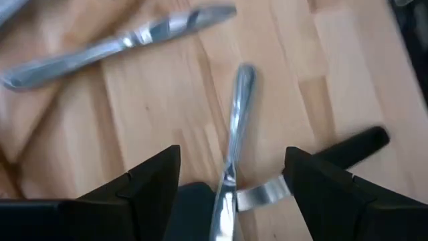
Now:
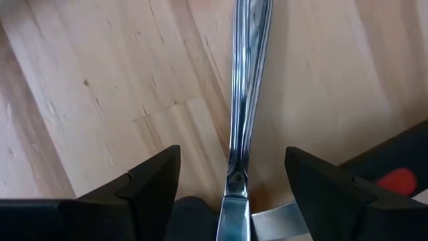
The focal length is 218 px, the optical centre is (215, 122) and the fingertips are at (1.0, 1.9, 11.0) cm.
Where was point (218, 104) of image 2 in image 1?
[222, 130]
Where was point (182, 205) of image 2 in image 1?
[190, 188]
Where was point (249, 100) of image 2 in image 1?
[240, 129]
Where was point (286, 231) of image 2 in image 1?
[253, 204]
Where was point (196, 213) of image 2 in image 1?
[201, 193]
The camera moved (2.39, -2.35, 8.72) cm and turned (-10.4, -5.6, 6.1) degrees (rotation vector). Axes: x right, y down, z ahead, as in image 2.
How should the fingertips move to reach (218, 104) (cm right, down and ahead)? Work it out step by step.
Match in image 1: (222, 130)
Lens distortion: small
Without the rotation = (222, 130) rotated by (10.4, 5.6, -6.1) degrees = (242, 88)
Disparity in x = 242 - 218 = 24 px
Pixels from centre = 242 - 215 = 27 px
Depth = (focal length * move right - pixels from centre * move ahead) / disparity = (218 * 2.39 - 27 * 8.72) / 24 = (521.02 - 235.44) / 24 = 285.58 / 24 = 11.9 cm
Right of the camera = (x - centre x) * depth / focal length = (218 - 215) * 11.9 / 218 = 0.2 cm
Down from the camera = (y - centre y) * depth / focal length = (104 - 122) * 11.9 / 218 = -1.0 cm
Offset = (right, down, depth) - fingertips = (0.2, -1.0, 11.9) - (1.0, 1.9, 11.0) = (-0.8, -2.9, 0.9) cm
Is that point where the fingertips would close? no
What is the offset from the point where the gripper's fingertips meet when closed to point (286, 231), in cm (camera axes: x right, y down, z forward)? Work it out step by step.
Match in image 1: (253, 204)
Lens distortion: small
Without the rotation = (253, 204) rotated by (10.4, 5.6, -6.1) degrees = (279, 157)
Disparity in y = 157 - 231 = -74 px
Pixels from centre = 157 - 122 = 35 px
Depth = (focal length * move down - pixels from centre * move ahead) / disparity = (218 * (-2.35) - 35 * 8.72) / (-74) = (-512.3 - 305.2) / (-74) = -817.5 / (-74) = 11.0 cm
Right of the camera = (x - centre x) * depth / focal length = (286 - 215) * 11.0 / 218 = 3.6 cm
Down from the camera = (y - centre y) * depth / focal length = (231 - 122) * 11.0 / 218 = 5.5 cm
Offset = (right, down, depth) - fingertips = (3.6, 5.5, 11.0) - (1.0, 1.9, 11.0) = (2.6, 3.6, 0.0) cm
Is that point where the fingertips would close? no
